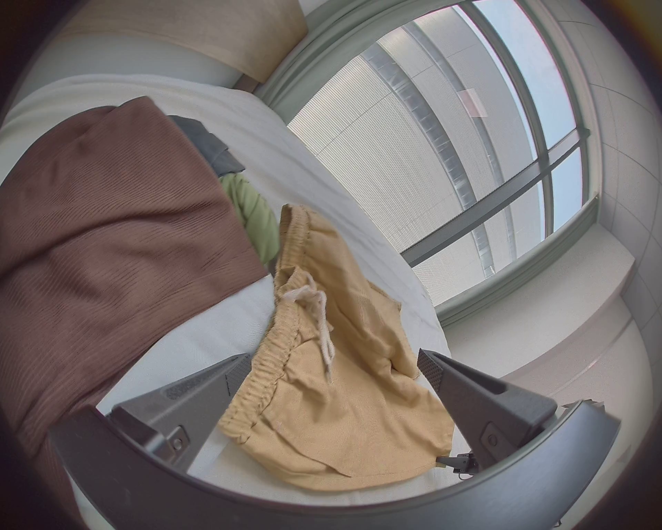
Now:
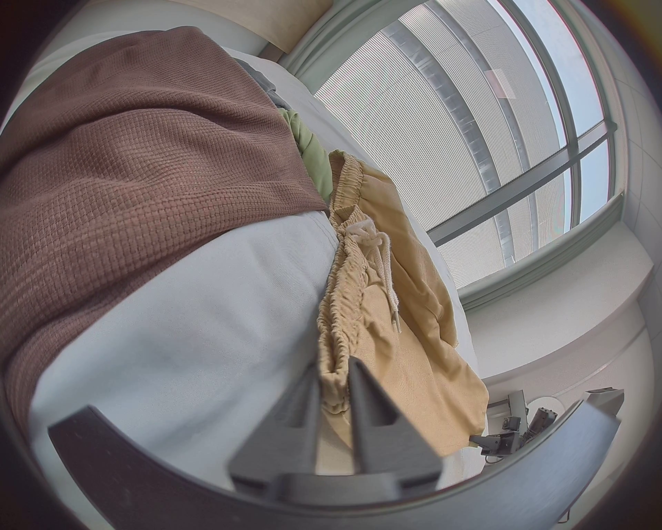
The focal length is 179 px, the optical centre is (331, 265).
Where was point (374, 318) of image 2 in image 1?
[299, 375]
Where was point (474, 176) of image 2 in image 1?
[451, 193]
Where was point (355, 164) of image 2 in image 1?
[303, 220]
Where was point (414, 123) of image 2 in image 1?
[389, 146]
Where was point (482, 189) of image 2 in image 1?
[459, 205]
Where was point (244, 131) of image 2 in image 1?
[184, 223]
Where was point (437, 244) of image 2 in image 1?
[414, 264]
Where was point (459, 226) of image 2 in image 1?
[437, 243]
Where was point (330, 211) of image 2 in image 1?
[276, 270]
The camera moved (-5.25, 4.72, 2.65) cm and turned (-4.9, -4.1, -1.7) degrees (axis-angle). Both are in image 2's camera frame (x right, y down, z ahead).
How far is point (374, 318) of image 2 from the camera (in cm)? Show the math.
In image 1: (299, 375)
Lens distortion: too large to triangulate
Estimated depth ~ 12.0 cm
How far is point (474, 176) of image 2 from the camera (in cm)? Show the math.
In image 1: (451, 193)
Lens distortion: too large to triangulate
Estimated depth ~ 100.5 cm
